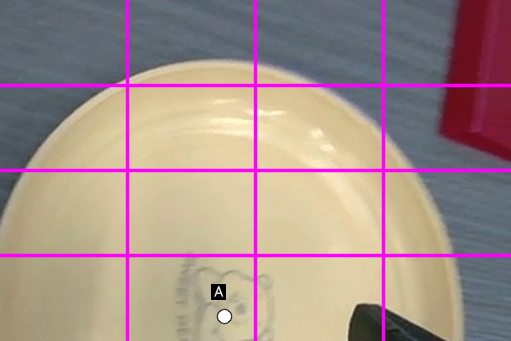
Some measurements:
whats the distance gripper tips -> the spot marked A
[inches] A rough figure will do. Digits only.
4
